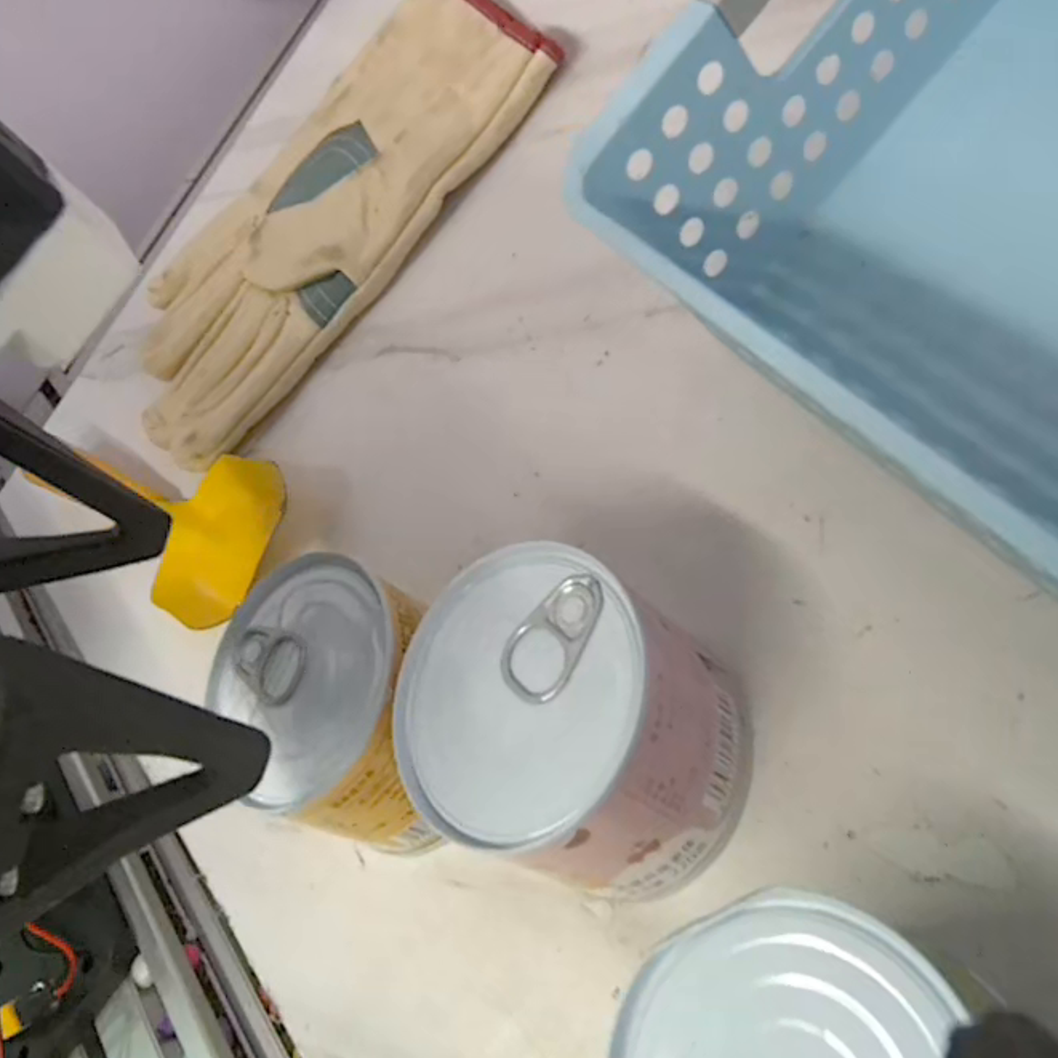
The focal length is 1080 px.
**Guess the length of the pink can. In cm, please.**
9

